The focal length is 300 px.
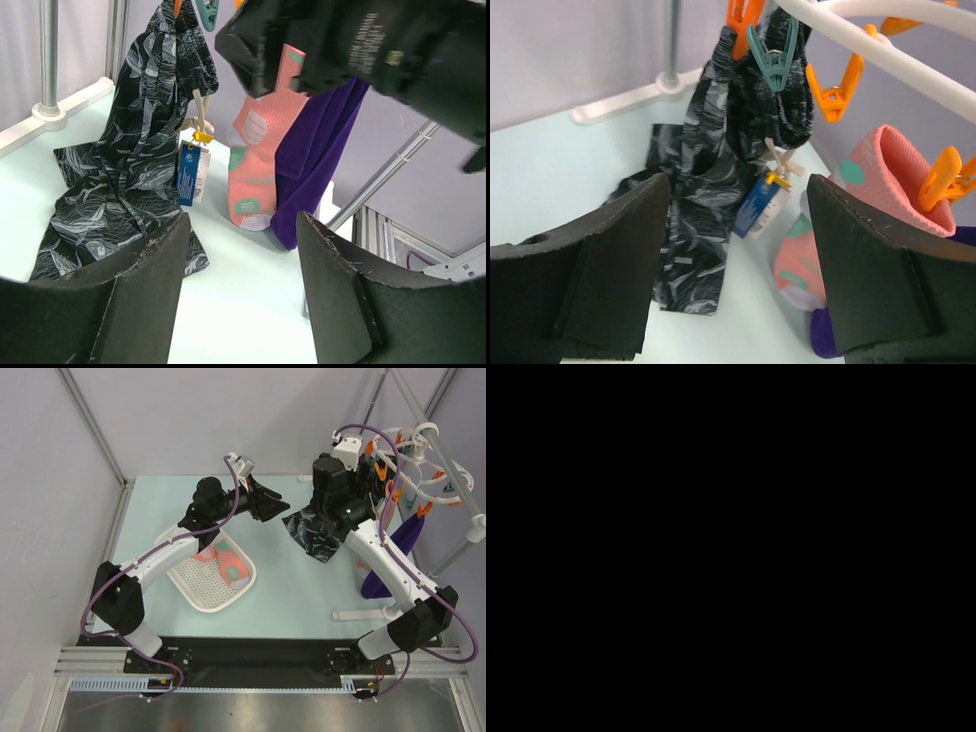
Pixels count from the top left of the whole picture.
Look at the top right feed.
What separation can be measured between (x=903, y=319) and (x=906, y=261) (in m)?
0.01

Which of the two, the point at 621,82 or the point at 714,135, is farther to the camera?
the point at 621,82

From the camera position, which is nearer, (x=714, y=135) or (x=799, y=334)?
(x=714, y=135)

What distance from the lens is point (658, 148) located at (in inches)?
21.26

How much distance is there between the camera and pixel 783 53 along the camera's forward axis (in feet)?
0.69

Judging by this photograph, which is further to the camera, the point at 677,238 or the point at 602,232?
the point at 677,238

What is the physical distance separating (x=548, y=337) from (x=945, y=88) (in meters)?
0.17

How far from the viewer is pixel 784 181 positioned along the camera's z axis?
42.5 cm

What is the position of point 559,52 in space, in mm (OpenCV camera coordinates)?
(-269, -200, 445)

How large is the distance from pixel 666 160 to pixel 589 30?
0.754 feet

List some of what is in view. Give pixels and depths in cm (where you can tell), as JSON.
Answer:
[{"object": "orange peg", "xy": [944, 178], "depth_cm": 16.7}, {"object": "hanger", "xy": [906, 67]}]

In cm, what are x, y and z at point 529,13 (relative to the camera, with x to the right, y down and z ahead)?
(-26.9, -22.2, 38.2)

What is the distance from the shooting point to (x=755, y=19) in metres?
0.21

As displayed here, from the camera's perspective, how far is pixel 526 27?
1.291 feet

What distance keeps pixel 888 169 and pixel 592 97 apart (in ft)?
1.77

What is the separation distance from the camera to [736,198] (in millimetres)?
475

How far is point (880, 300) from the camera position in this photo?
0.08 meters

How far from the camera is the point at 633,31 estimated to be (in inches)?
18.96
